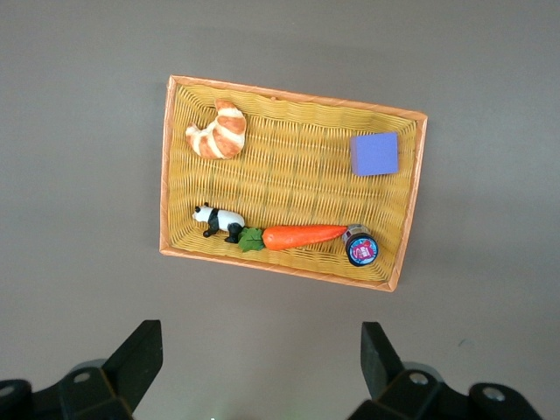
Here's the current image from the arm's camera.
Depth reading at pixel (343, 404)?
a. 41 inches
b. 16 inches
c. 26 inches
d. 66 inches
c.
Along the viewing direction, how far away is pixel (52, 116)?
a. 79 inches
b. 43 inches
c. 145 inches
d. 23 inches
d.
What distance separates pixel (509, 260) from the camera?
a. 51 inches
b. 246 inches
c. 24 inches
d. 113 inches
c.
How far away from the viewer does pixel (83, 266) sit?
a. 12 inches
b. 25 inches
b.
